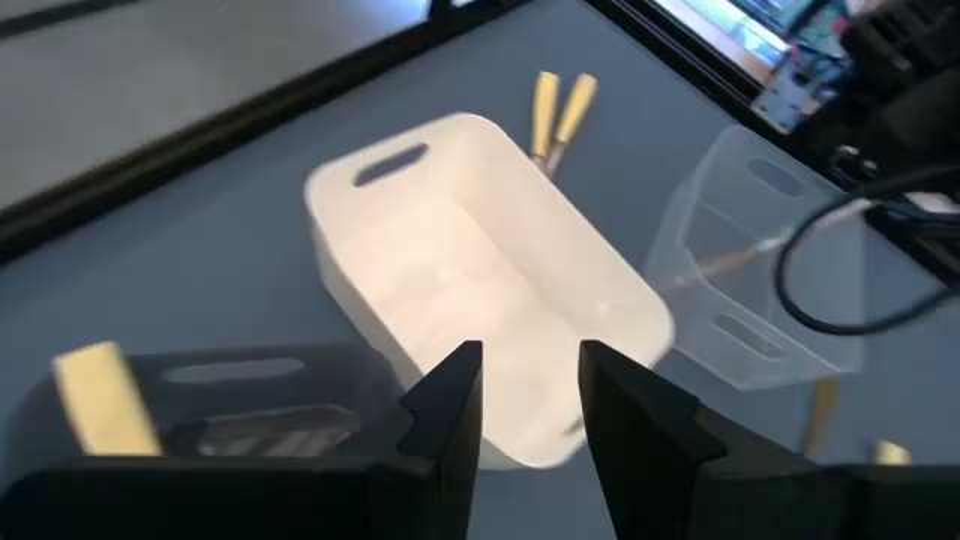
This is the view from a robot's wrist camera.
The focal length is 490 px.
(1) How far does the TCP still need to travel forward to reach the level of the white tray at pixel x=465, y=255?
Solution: 9.6 in.
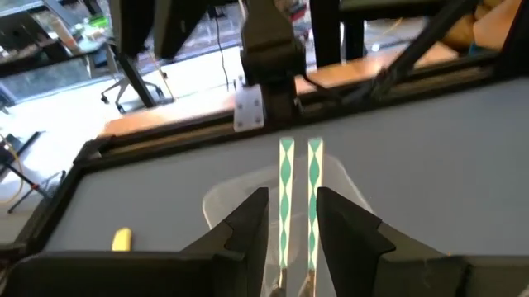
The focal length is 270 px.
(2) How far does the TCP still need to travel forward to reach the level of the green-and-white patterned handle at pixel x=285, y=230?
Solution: 4.0 in.
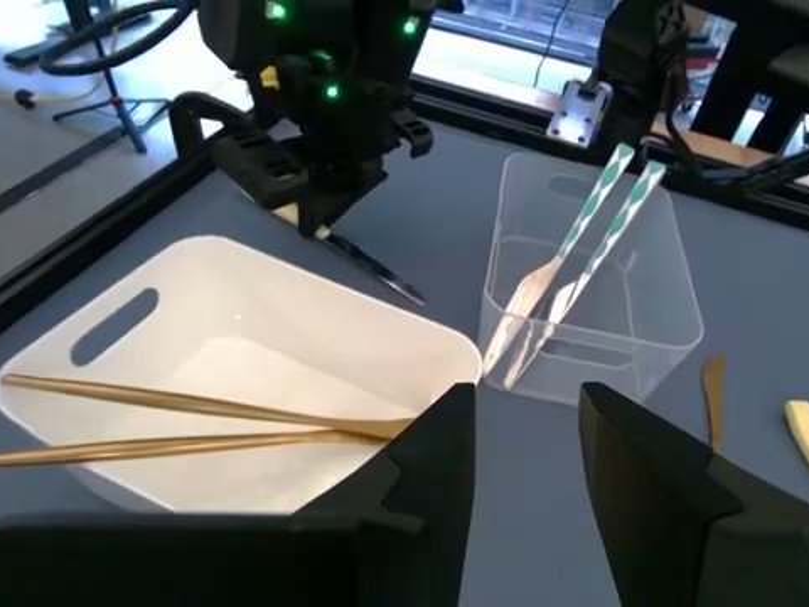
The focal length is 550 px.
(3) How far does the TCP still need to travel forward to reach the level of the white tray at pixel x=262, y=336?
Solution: 9.3 in.
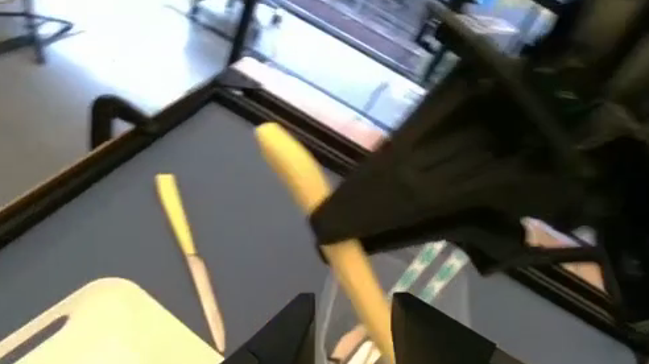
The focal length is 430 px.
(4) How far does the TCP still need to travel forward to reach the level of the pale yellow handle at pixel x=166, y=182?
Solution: 14.8 in.
